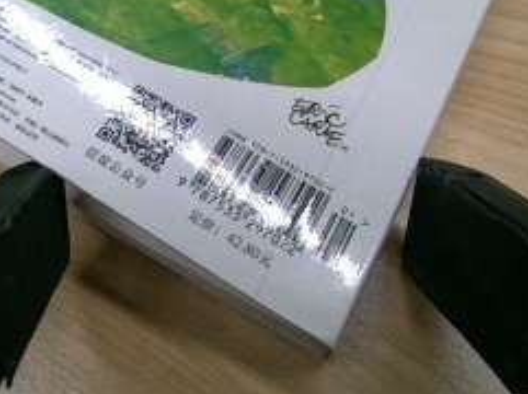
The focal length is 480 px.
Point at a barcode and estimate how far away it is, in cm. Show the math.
Position in the image: (253, 184)
Edge pixels: (206, 157), (352, 237)
Size in the image = sqrt((352 - 206)^2 + (237 - 157)^2) = 166 px
Physical size ≈ 2.9 cm
Depth = focal length * physical size / size in the image = 480 * 2.9 / 166 = 8.4 cm
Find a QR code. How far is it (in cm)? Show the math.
Position in the image: (147, 130)
Edge pixels: (129, 154), (162, 100)
Size in the image = sqrt((162 - 129)^2 + (154 - 100)^2) = 63 px
Physical size ≈ 1.3 cm
Depth = focal length * physical size / size in the image = 480 * 1.3 / 63 = 9.9 cm
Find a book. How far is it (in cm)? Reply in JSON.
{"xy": [204, 55], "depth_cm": 9.4}
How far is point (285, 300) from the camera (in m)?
0.08
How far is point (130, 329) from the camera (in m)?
0.10
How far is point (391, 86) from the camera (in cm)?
9.3
